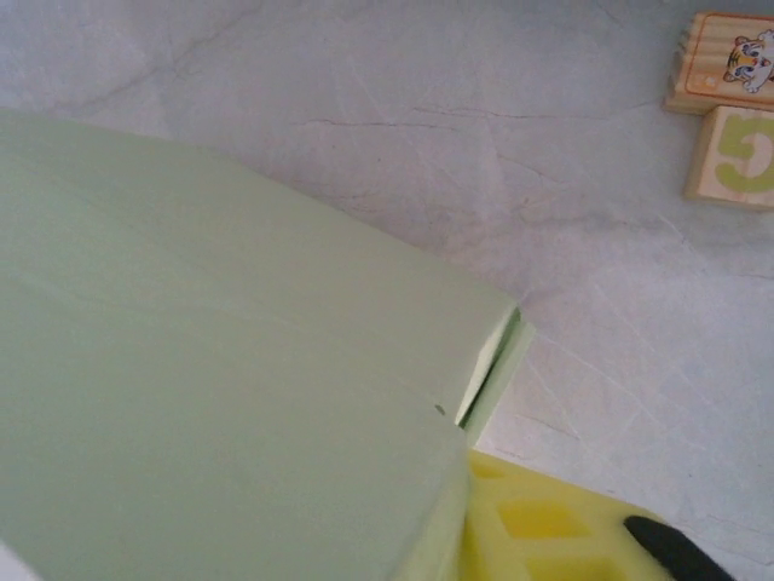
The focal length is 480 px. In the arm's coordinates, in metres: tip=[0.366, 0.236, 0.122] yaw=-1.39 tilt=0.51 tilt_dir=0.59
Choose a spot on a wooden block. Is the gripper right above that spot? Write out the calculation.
Wooden block: pixel (732, 168)
Where the gripper would land: (389, 471)
Error right in the picture ~ 0.098 m
Error up in the picture ~ 0.077 m
Picture right, in the arm's axes = (cos(yaw), sin(yaw)) = (cos(-1.39), sin(-1.39)) = (0.180, -0.984)
Picture up, in the arm's axes = (-sin(yaw), cos(yaw)) = (0.984, 0.180)
Move = error right * picture right + error up * picture up = 0.098 * (0.180, -0.984) + 0.077 * (0.984, 0.180) = (0.093, -0.083) m
Target = tip + move = (0.366, 0.236) + (0.093, -0.083) = (0.459, 0.153) m
Distance to move = sqrt(0.093**2 + (-0.083)**2) = 0.125 m
Lined up (within 0.02 m)? 0.125 >= 0.02, so no
